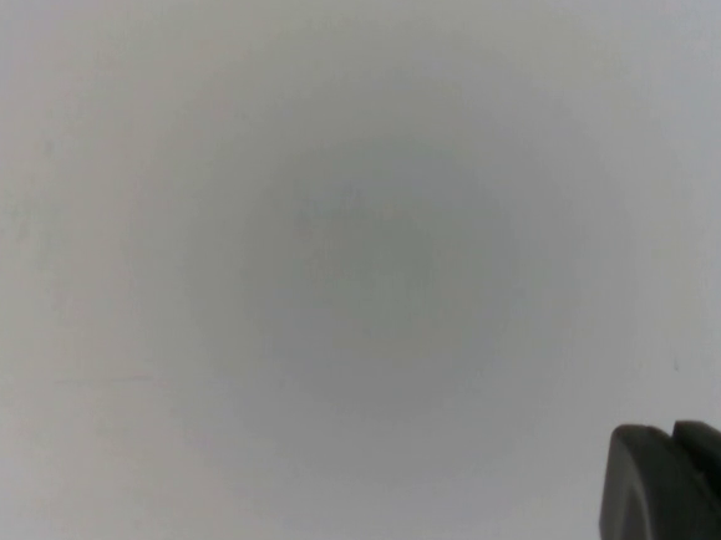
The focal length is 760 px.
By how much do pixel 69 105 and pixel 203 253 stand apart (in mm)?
138

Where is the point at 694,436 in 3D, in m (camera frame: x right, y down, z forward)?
(0.048, 0.024, 0.107)

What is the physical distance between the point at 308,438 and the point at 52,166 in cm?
27.1

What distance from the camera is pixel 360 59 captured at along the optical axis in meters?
0.550

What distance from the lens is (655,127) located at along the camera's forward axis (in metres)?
0.560

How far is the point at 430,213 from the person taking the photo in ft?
1.847

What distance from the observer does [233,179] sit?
55.6cm

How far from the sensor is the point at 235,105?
0.551 meters

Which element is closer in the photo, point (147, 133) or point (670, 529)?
point (670, 529)

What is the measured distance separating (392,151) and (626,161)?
17.4 centimetres

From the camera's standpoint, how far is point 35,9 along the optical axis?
20.83 inches

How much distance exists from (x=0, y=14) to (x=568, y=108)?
0.401 metres

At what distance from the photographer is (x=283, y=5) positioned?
54.4 centimetres

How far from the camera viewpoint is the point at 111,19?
1.769 ft

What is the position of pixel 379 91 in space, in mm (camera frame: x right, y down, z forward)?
(14, -130, 552)

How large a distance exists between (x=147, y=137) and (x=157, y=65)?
0.051m

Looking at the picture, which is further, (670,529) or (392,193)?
(392,193)

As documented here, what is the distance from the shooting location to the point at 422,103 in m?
0.554

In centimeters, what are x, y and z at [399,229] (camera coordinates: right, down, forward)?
(2.9, -3.0, 56.3)

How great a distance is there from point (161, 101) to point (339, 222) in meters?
0.152

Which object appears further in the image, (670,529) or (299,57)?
(299,57)
